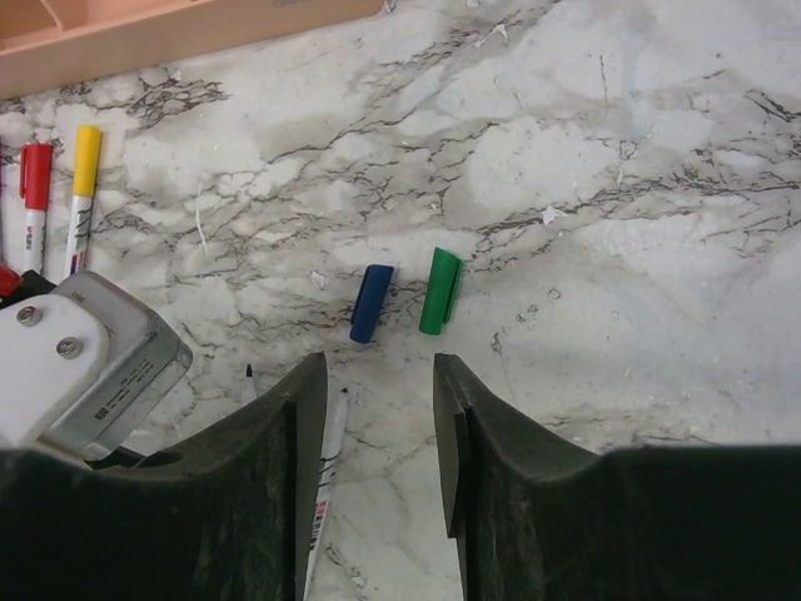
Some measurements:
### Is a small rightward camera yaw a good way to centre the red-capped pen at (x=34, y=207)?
No.

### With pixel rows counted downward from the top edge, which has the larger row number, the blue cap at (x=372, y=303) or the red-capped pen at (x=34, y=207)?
The blue cap.

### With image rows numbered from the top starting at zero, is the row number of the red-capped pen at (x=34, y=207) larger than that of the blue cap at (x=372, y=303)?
No.

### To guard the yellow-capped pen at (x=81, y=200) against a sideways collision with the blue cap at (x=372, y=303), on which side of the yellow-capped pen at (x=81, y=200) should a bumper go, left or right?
Right.

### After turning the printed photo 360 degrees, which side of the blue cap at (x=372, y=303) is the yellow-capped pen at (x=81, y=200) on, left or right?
Left.

